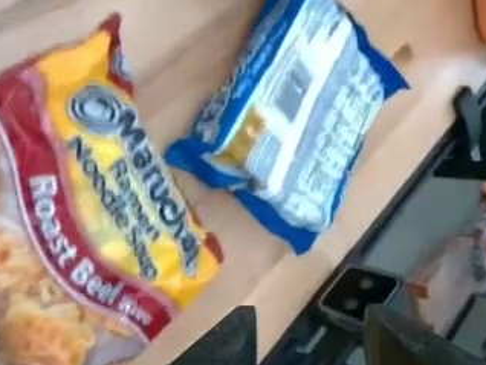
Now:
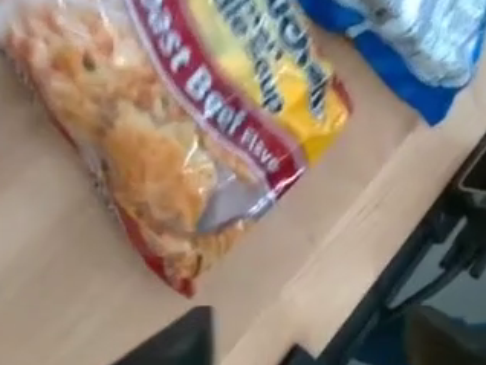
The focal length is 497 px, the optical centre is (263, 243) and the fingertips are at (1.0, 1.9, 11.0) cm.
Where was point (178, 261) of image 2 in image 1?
out of view
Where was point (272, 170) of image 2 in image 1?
[147, 323]
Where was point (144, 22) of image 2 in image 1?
[37, 231]
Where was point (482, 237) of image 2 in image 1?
[335, 347]
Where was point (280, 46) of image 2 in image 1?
[157, 227]
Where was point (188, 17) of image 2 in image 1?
[77, 221]
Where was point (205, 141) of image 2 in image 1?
[85, 313]
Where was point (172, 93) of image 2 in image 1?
[59, 282]
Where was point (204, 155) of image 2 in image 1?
[83, 324]
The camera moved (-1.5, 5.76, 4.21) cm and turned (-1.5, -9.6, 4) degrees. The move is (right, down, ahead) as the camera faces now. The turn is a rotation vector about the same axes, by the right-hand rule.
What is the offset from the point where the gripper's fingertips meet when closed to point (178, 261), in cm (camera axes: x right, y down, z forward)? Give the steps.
Match in image 1: out of view, so can't triangulate
Depth ~ 16.6 cm
Right of the camera = (x - centre x) * depth / focal length = (178 - 263) * 16.6 / 497 = -2.8 cm
Down from the camera = (y - centre y) * depth / focal length = (261 - 243) * 16.6 / 497 = 0.6 cm
From the fingertips = (right, down, depth) - fingertips = (-2.8, 0.6, 16.6) - (1.0, 1.9, 11.0) = (-3.8, -1.3, 5.6) cm
Between the fingers? no
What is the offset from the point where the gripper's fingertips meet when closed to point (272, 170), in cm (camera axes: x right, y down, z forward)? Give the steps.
Match in image 1: (147, 323)
Lens distortion: small
Without the rotation = (147, 323) rotated by (1.5, 9.6, -4) degrees = (238, 313)
Parallax in y = 313 - 170 = 143 px
Pixels from centre = 313 - 243 = 70 px
Depth = (focal length * move down - pixels from centre * move ahead) / parallax = (497 * 5.76 - 70 * 4.21) / 143 = (2862.72 - 294.7) / 143 = 2568.02 / 143 = 18.0 cm
Right of the camera = (x - centre x) * depth / focal length = (272 - 263) * 18.0 / 497 = 0.3 cm
Down from the camera = (y - centre y) * depth / focal length = (170 - 243) * 18.0 / 497 = -2.6 cm
From the fingertips = (right, down, depth) - fingertips = (0.3, -2.6, 18.0) - (1.0, 1.9, 11.0) = (-0.7, -4.5, 7.0) cm
Between the fingers? no
